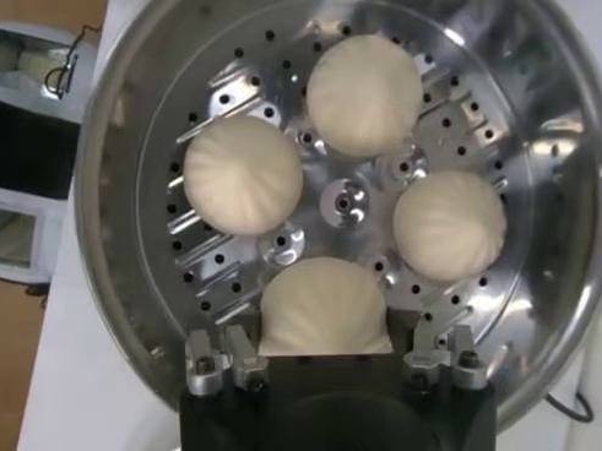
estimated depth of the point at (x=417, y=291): 29.5 centimetres
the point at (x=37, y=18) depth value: 110.7 centimetres
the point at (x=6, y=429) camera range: 114.2 centimetres
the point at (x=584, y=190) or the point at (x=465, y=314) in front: the point at (x=584, y=190)
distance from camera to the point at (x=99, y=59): 42.2 centimetres
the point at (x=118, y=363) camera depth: 42.5 centimetres
